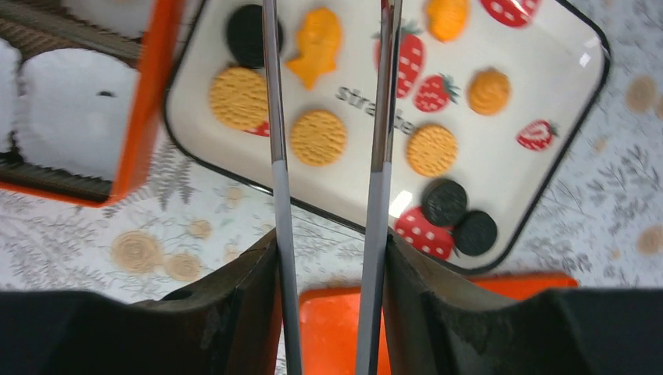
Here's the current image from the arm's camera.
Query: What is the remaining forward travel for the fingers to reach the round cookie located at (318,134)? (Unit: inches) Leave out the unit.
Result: 5.4
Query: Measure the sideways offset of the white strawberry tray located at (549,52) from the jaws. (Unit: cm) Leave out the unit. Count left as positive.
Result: -20.6
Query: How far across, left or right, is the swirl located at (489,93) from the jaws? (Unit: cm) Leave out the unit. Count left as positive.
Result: -14.1
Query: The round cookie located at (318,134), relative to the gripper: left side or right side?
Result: left
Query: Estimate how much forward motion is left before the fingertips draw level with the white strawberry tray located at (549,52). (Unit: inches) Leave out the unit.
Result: 8.9
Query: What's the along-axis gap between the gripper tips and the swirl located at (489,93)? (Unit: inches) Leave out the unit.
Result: 7.2
